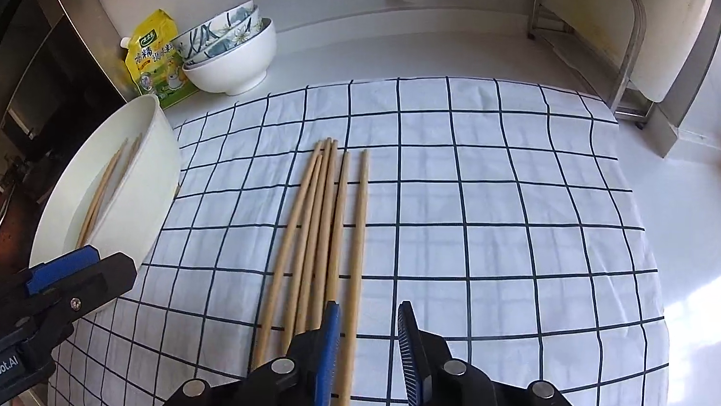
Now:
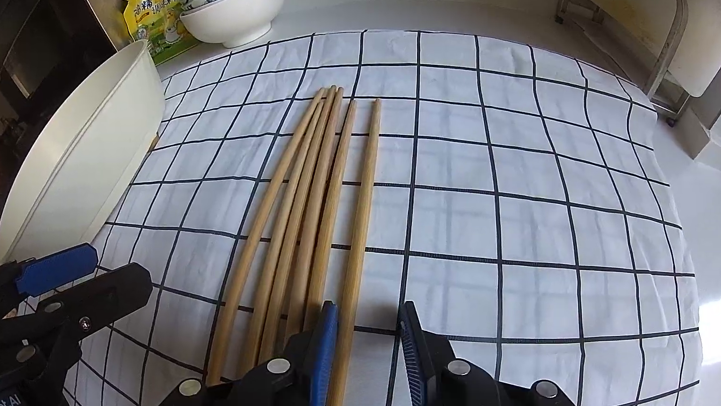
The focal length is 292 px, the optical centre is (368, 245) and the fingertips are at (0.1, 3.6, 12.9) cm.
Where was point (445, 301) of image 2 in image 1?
[425, 311]
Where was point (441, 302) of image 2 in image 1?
[423, 312]
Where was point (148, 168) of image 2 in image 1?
[175, 215]
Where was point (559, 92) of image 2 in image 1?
[523, 121]
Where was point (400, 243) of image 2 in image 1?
[390, 271]
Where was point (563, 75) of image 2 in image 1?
[526, 104]
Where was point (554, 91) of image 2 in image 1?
[519, 121]
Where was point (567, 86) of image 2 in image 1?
[531, 115]
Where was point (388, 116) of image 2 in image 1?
[375, 164]
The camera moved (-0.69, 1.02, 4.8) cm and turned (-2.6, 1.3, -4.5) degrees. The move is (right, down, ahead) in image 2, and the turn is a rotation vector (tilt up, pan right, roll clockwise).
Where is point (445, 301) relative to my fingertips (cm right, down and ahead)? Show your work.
Match in image 1: (425, 311)
Lens distortion: small
Corrected for the turn = (425, 311) rotated by (2.6, -1.3, 4.5) degrees = (413, 301)
Shift in x = 413 - 445 = -32 px
Pixels from centre = 413 - 368 = 45 px
Depth = (focal length * move right - pixels from centre * move ahead) / shift = (292 * (-0.69) - 45 * 4.8) / (-32) = (-201.48 - 216) / (-32) = -417.48 / (-32) = 13.0 cm
Right of the camera = (x - centre x) * depth / focal length = (445 - 368) * 13.0 / 292 = 3.4 cm
Down from the camera = (y - centre y) * depth / focal length = (301 - 245) * 13.0 / 292 = 2.5 cm
Offset = (right, down, depth) - fingertips = (3.4, 2.5, 13.0) - (0.1, 3.6, 12.9) = (3.3, -1.1, 0.1) cm
If I closed now, would that point be between the fingertips? maybe
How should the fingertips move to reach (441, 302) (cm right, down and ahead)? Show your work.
Match in image 1: (423, 312)
Lens distortion: small
Corrected for the turn = (423, 312) rotated by (2.6, -1.3, 4.5) degrees = (411, 302)
Shift in x = 411 - 441 = -30 px
Pixels from centre = 411 - 368 = 43 px
Depth = (focal length * move right - pixels from centre * move ahead) / shift = (292 * (-0.69) - 43 * 4.8) / (-30) = (-201.48 - 206.4) / (-30) = -407.88 / (-30) = 13.6 cm
Right of the camera = (x - centre x) * depth / focal length = (441 - 368) * 13.6 / 292 = 3.4 cm
Down from the camera = (y - centre y) * depth / focal length = (302 - 245) * 13.6 / 292 = 2.7 cm
Offset = (right, down, depth) - fingertips = (3.4, 2.7, 13.6) - (0.1, 3.6, 12.9) = (3.3, -0.9, 0.7) cm
If I closed now, would that point be between the fingertips? maybe
